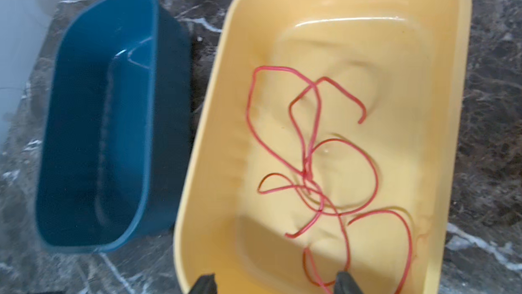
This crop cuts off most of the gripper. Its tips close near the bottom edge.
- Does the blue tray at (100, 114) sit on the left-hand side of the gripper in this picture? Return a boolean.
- True
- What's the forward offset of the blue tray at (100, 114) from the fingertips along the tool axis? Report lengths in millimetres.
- ~263 millimeters
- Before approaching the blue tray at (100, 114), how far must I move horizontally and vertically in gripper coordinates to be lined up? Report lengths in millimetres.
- 217 millimeters left, 57 millimeters down
